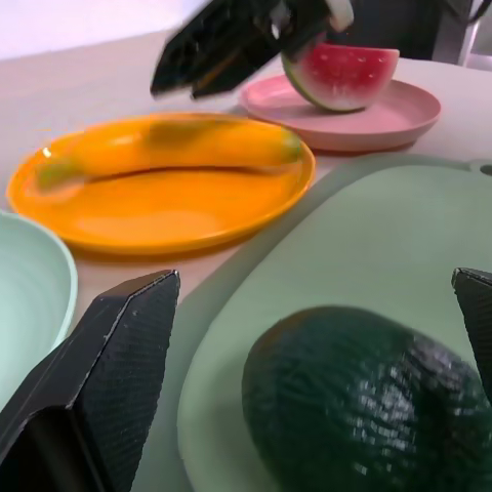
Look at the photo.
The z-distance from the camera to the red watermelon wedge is 38.0 centimeters.
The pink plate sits 41.0 centimeters from the camera.
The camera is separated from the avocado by 9.1 centimeters.
